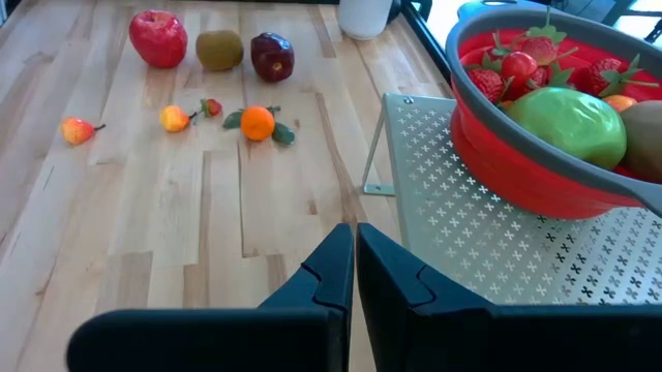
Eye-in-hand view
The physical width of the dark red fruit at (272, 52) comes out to 6.1 cm.
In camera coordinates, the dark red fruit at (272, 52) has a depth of 48.6 cm.
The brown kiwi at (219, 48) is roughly 6.5 cm across.
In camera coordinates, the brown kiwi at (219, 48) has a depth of 48.8 cm.
